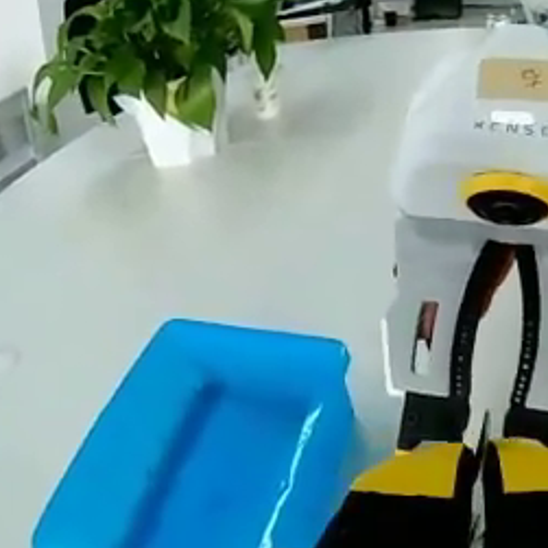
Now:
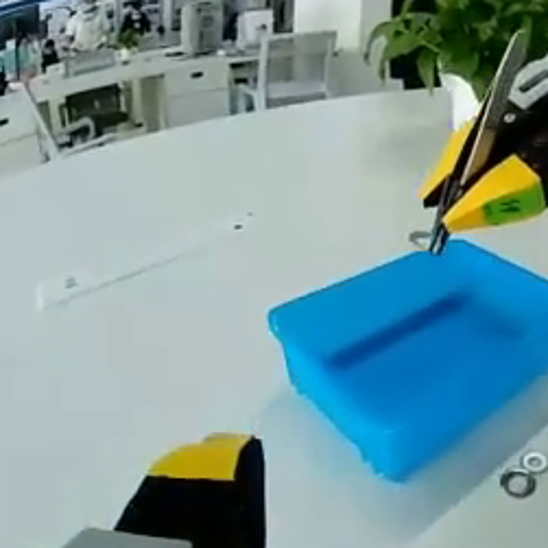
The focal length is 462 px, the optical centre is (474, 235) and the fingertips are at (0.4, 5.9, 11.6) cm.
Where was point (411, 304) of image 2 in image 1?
[167, 424]
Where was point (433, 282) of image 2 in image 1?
[175, 382]
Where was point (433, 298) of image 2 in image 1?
[183, 403]
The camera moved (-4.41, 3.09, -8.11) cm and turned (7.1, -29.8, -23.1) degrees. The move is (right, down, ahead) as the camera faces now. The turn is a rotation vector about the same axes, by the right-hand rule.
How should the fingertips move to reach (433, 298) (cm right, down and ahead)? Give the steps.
In image 1: (183, 403)
Lens distortion: large, but it mostly cancels out here
Without the rotation = (183, 403) rotated by (-7.1, 29.8, 23.1) degrees = (400, 366)
Parallax in y = 366 − 298 = 68 px
Pixels from centre = 366 − 235 = 131 px
Depth = (focal length × move down − pixels from centre × move ahead) / parallax = (462 × 3.09 − 131 × (-8.11)) / 68 = (1427.58 − (-1062.41)) / 68 = 2489.99 / 68 = 36.6 cm
Right of the camera = (x − centre x) × depth / focal length = (433 − 474) × 36.6 / 462 = -3.2 cm
Down from the camera = (y − centre y) × depth / focal length = (298 − 235) × 36.6 / 462 = 5.0 cm
From the fingertips = (right, down, depth) − fingertips = (-3.2, 5.0, 36.6) − (0.4, 5.9, 11.6) = (-3.6, -0.9, 25.0) cm
Between the fingers? no
